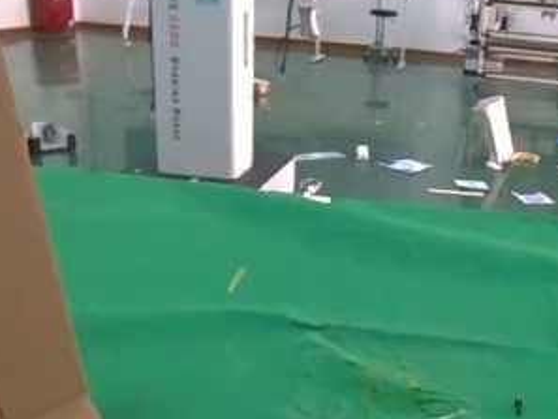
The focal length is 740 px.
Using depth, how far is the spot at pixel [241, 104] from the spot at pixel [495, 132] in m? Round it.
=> Somewhere around 1.8 meters.
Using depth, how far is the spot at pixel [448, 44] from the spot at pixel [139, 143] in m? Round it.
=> Somewhere around 3.0 meters.
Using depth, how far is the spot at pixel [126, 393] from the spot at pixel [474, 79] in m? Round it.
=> Somewhere around 5.8 meters.
